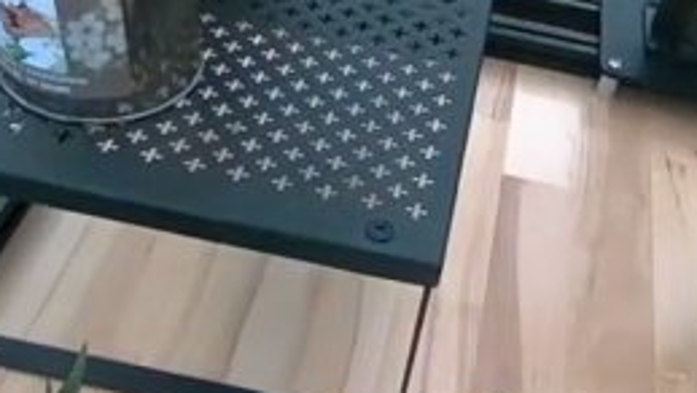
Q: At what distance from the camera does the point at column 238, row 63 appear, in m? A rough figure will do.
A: 0.36 meters
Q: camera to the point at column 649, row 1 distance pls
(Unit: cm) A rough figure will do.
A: 65 centimeters
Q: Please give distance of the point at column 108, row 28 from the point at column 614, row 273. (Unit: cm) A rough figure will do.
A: 31 centimeters
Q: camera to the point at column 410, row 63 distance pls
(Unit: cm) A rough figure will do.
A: 37 centimeters
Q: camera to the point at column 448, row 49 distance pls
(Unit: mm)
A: 379 millimeters
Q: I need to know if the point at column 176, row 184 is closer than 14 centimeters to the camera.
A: no
